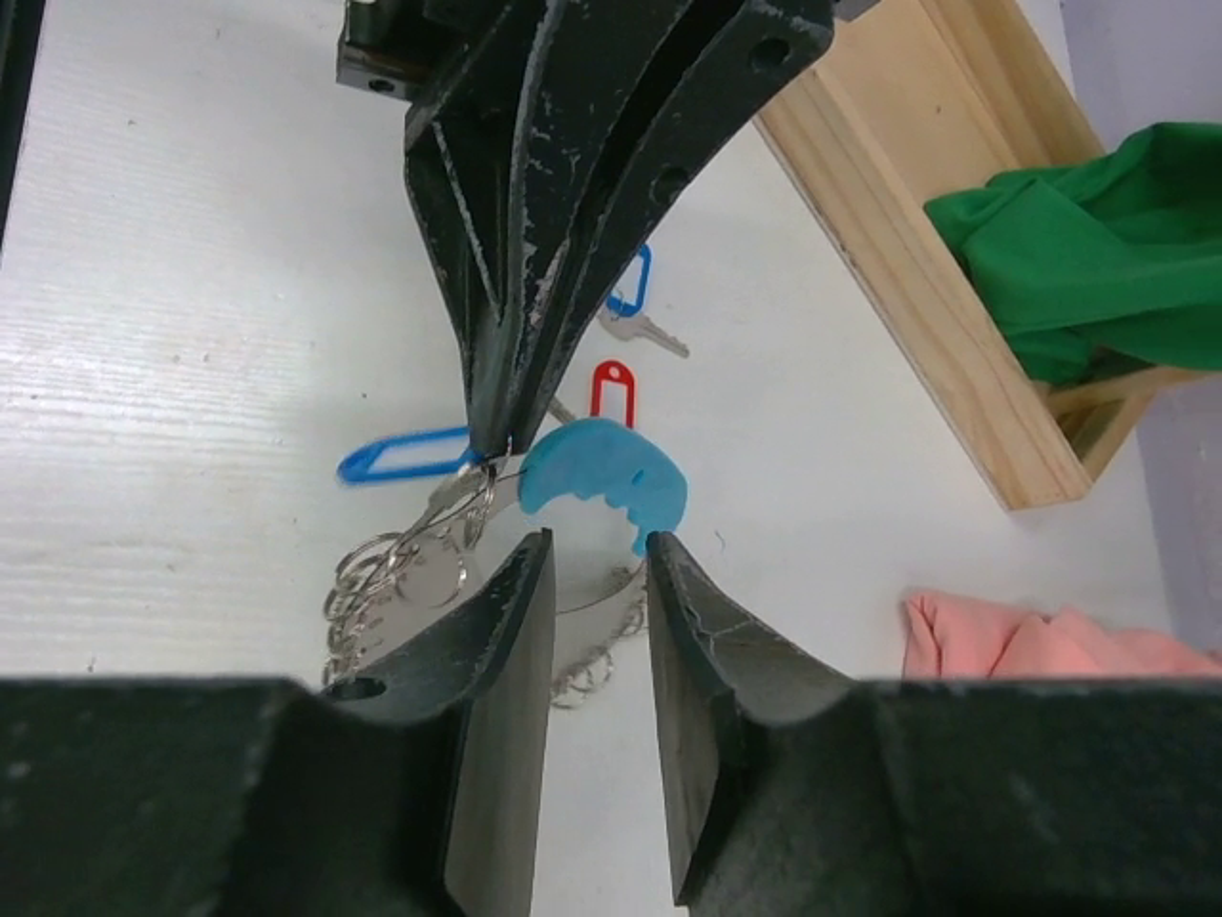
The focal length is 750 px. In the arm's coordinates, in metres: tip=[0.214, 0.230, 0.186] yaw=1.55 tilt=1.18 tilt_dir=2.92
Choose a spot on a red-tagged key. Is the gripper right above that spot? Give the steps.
Red-tagged key: at (608, 373)
Spot straight below the gripper: (407, 596)
Offset right in the picture ≈ 0.089 m
Offset up in the picture ≈ 0.110 m
Picture right, in the arm's axes = (cos(yaw), sin(yaw)) = (cos(1.55), sin(1.55)) = (0.021, 1.000)
Picture up, in the arm's axes = (-sin(yaw), cos(yaw)) = (-1.000, 0.021)
Move = offset right · picture right + offset up · picture up = 0.089 · (0.021, 1.000) + 0.110 · (-1.000, 0.021) = (-0.108, 0.091) m
Goal = tip + move = (0.214, 0.230) + (-0.108, 0.091) = (0.106, 0.321) m
Length of the move = √((-0.108)² + 0.091²) = 0.141 m
Lined up (within 0.02 m)? 0.141 ≥ 0.02, so no
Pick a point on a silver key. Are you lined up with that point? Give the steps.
Silver key: at (634, 325)
Spot straight below the gripper: (407, 596)
Offset right in the picture ≈ 0.104 m
Offset up in the picture ≈ 0.138 m
Picture right, in the arm's axes = (cos(yaw), sin(yaw)) = (cos(1.55), sin(1.55)) = (0.021, 1.000)
Picture up, in the arm's axes = (-sin(yaw), cos(yaw)) = (-1.000, 0.021)
Move = offset right · picture right + offset up · picture up = 0.104 · (0.021, 1.000) + 0.138 · (-1.000, 0.021) = (-0.136, 0.107) m
Goal = tip + move = (0.214, 0.230) + (-0.136, 0.107) = (0.078, 0.337) m
Length of the move = √((-0.136)² + 0.107²) = 0.173 m
Lined up (within 0.02 m)? 0.173 ≥ 0.02, so no
